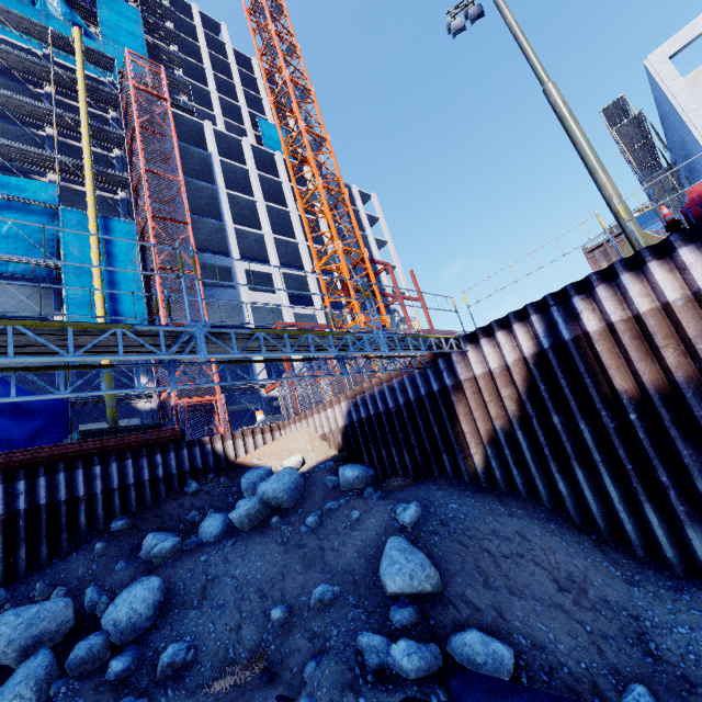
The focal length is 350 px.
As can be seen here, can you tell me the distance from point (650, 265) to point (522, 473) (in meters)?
5.67

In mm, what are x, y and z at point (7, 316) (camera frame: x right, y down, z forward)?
(-21767, -2187, 22219)

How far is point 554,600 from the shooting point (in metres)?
6.89

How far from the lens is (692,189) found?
729 cm

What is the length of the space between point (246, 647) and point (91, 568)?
259 inches

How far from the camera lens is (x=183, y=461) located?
14578 millimetres

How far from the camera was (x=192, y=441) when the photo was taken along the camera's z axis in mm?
15117

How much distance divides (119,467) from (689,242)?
17826mm

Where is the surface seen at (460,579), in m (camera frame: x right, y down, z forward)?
(2.28, 4.77, 7.33)

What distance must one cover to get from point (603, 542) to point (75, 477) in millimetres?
15893

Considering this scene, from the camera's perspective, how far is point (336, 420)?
1492 cm

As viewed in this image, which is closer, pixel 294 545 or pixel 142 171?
pixel 294 545

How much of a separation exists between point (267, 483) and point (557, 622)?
8.57 m

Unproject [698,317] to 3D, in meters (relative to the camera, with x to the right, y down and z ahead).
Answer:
(6.84, -0.66, 6.92)

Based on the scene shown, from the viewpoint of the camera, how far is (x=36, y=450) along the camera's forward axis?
12.0 meters

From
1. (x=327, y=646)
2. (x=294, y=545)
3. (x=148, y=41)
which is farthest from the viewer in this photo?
(x=148, y=41)

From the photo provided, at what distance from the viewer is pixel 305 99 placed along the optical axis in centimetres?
2819

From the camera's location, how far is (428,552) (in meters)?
8.08

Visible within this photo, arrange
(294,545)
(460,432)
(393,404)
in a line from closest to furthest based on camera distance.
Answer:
(294,545), (460,432), (393,404)

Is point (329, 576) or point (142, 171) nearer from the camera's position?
point (329, 576)

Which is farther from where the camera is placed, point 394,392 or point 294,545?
point 394,392

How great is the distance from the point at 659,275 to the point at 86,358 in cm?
1009

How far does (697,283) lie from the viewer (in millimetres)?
6836
